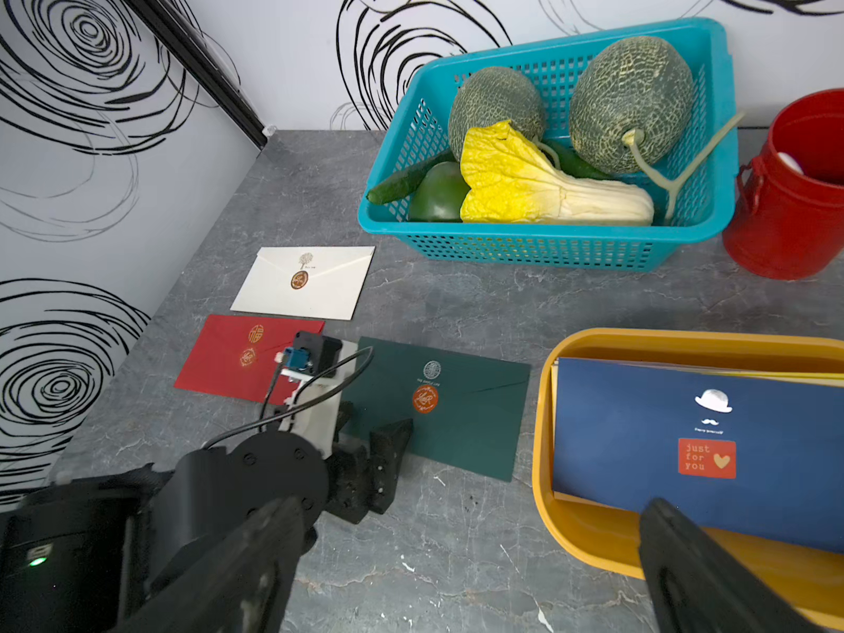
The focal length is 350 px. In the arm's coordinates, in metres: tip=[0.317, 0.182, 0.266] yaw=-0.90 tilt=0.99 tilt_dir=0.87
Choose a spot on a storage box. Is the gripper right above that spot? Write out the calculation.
Storage box: at (585, 530)
Where the gripper would land: (549, 521)
Offset right in the picture ≈ 0.022 m
Offset up in the picture ≈ -0.006 m
Picture right, in the arm's axes = (cos(yaw), sin(yaw)) = (cos(-0.90), sin(-0.90)) = (0.622, -0.783)
Picture up, in the arm's axes = (-sin(yaw), cos(yaw)) = (0.783, 0.622)
Move = offset right × picture right + offset up × picture up = 0.022 × (0.622, -0.783) + (-0.006) × (0.783, 0.622) = (0.009, -0.021) m
Goal = tip + move = (0.317, 0.182) + (0.009, -0.021) = (0.326, 0.161) m
Distance to move = √(0.009² + (-0.021)²) = 0.023 m
Lined up (within 0.02 m)? 0.023 ≥ 0.02, so no
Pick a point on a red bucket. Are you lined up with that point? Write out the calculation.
Red bucket: at (794, 230)
Where the gripper would land: (549, 521)
Offset right in the picture ≈ 0.218 m
Offset up in the picture ≈ 0.196 m
Picture right, in the arm's axes = (cos(yaw), sin(yaw)) = (cos(-0.90), sin(-0.90)) = (0.622, -0.783)
Picture up, in the arm's axes = (-sin(yaw), cos(yaw)) = (0.783, 0.622)
Move = offset right × picture right + offset up × picture up = 0.218 × (0.622, -0.783) + 0.196 × (0.783, 0.622) = (0.289, -0.049) m
Goal = tip + move = (0.317, 0.182) + (0.289, -0.049) = (0.606, 0.133) m
Distance to move = √(0.289² + (-0.049)²) = 0.293 m
Lined up (within 0.02 m)? 0.293 ≥ 0.02, so no
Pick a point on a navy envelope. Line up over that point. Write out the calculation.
Navy envelope: at (738, 416)
Where the gripper would land: (549, 521)
Offset right in the picture ≈ 0.139 m
Offset up in the picture ≈ 0.062 m
Picture right, in the arm's axes = (cos(yaw), sin(yaw)) = (cos(-0.90), sin(-0.90)) = (0.622, -0.783)
Picture up, in the arm's axes = (-sin(yaw), cos(yaw)) = (0.783, 0.622)
Move = offset right × picture right + offset up × picture up = 0.139 × (0.622, -0.783) + 0.062 × (0.783, 0.622) = (0.135, -0.070) m
Goal = tip + move = (0.317, 0.182) + (0.135, -0.070) = (0.452, 0.112) m
Distance to move = √(0.135² + (-0.070)²) = 0.152 m
Already lined up (within 0.02 m)? 0.152 ≥ 0.02, so no
